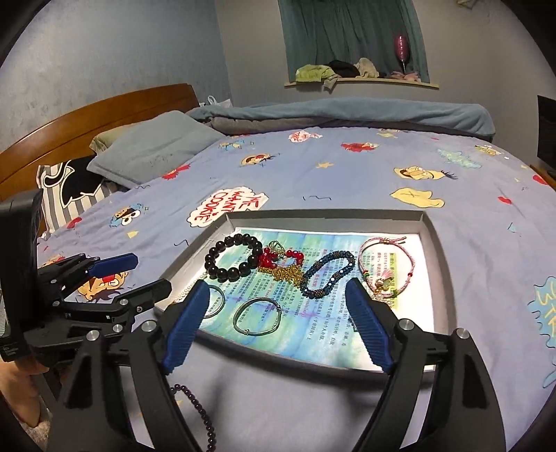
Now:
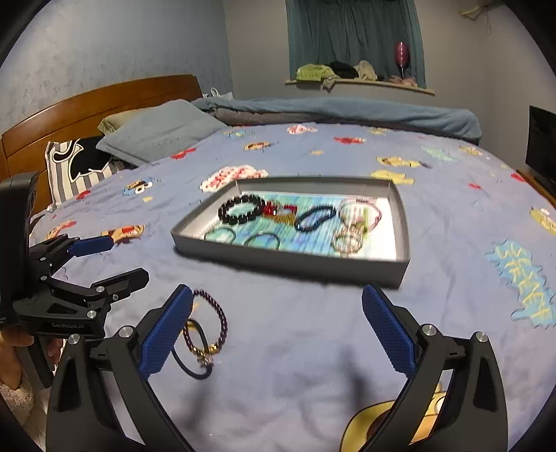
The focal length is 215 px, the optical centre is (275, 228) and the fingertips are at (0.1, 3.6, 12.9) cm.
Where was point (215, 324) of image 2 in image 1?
[202, 432]
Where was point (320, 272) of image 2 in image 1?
[334, 374]
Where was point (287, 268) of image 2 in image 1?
[290, 368]
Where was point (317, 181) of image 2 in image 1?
[328, 215]
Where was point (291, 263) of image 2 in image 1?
[295, 361]
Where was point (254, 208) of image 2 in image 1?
[249, 255]
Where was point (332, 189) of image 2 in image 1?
[348, 224]
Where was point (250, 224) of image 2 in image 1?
[243, 282]
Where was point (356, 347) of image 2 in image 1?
out of view
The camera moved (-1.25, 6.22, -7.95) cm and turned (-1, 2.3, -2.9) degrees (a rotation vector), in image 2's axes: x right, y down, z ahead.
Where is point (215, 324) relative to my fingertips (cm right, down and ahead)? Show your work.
Same point in image 1: (202, 432)
Lens distortion: too large to triangulate
Estimated depth ≈ 18.0 cm
Right of the camera ≈ -5.5 cm
Down from the camera ≈ 9.0 cm
Offset = (right, down, depth) - fingertips = (-5.5, 9.0, 18.0) - (0.1, 3.6, 12.9) = (-5.6, 5.4, 5.1) cm
Would closing now pinch that exact spot? no
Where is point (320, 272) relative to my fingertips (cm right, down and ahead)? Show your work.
Same point in image 1: (334, 374)
Lens distortion: too large to triangulate
Estimated depth ≈ 20.2 cm
Right of the camera ≈ 4.4 cm
Down from the camera ≈ 4.3 cm
Offset = (right, down, depth) - fingertips = (4.4, 4.3, 20.2) - (0.1, 3.6, 12.9) = (4.3, 0.7, 7.3) cm
Would closing now pinch that exact spot? no
